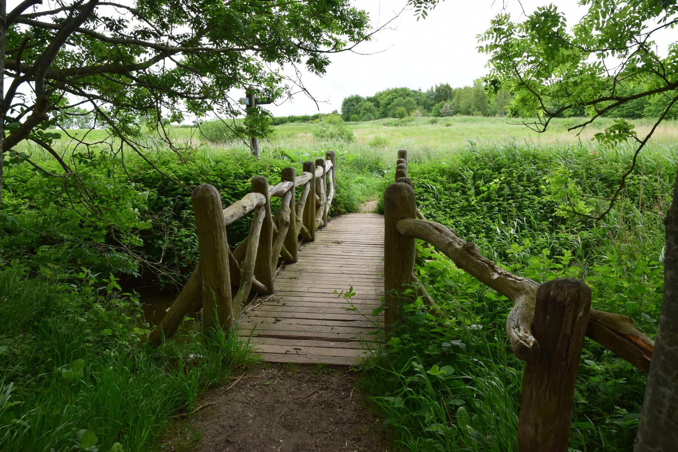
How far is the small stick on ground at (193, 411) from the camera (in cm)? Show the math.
Edges: (175, 417), (214, 401)
True span ≈ 25.2 cm
Span in pixels = √((214 − 175)² + (417 − 401)²) = 42 px
Focal length ≈ 410 px
Distance from the camera = focal length × true span / span in pixels = 410 × 25.2 / 42 = 246.0 cm
